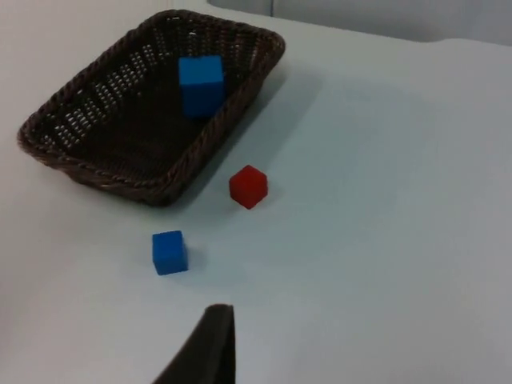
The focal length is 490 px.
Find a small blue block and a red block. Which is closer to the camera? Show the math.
Small blue block: pixel (168, 253), depth ≈ 44.5 cm
Red block: pixel (247, 186), depth ≈ 49.7 cm
Compare the depths: 44.5 < 49.7
Closer: small blue block
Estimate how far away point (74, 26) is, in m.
0.775
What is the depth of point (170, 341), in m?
0.421
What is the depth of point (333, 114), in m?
0.609
